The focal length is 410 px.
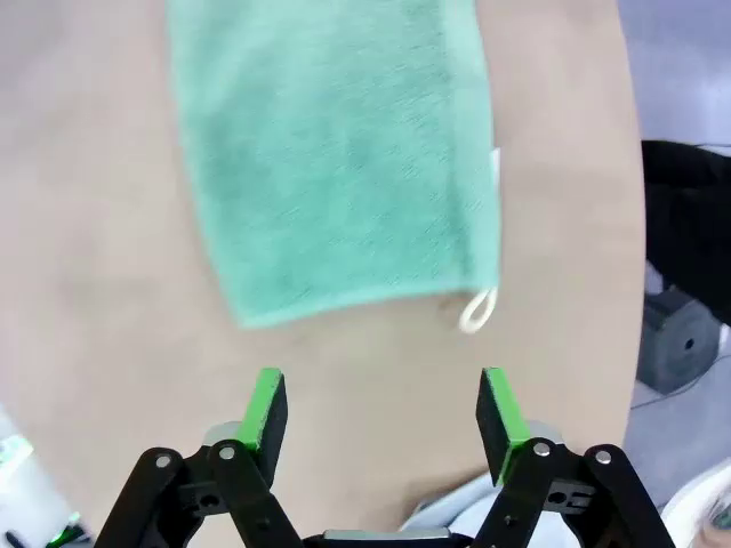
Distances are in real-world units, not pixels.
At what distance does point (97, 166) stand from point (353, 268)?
184 mm

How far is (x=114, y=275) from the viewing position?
0.251m

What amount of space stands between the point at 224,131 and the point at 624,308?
1.005 ft

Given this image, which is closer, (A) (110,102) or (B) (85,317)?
(A) (110,102)

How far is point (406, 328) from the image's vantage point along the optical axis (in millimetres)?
272

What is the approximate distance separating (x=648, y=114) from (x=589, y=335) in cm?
123.0

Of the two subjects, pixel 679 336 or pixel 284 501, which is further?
pixel 679 336

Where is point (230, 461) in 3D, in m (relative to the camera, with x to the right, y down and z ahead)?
(-0.039, 0.051, 0.107)

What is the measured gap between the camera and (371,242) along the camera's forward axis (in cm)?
24.9

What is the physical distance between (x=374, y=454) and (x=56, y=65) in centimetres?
37.6

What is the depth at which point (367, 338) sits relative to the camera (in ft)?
0.898

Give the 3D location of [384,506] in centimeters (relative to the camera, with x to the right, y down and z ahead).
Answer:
(1.5, 19.6, 32.9)

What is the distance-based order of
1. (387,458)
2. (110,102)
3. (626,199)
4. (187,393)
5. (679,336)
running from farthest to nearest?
(679,336)
(387,458)
(187,393)
(626,199)
(110,102)

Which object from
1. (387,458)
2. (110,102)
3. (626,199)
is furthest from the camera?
(387,458)

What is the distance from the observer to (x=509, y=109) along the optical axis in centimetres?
22.7

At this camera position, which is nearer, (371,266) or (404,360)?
(371,266)

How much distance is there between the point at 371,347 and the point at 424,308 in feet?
0.144

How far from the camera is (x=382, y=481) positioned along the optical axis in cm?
31.8

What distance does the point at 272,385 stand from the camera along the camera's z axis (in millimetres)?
145

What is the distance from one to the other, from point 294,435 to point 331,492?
0.231ft

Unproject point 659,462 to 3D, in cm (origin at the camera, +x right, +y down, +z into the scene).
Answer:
(144.7, 88.7, 155.4)

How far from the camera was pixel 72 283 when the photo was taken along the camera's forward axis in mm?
251

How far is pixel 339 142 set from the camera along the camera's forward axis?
0.227 metres
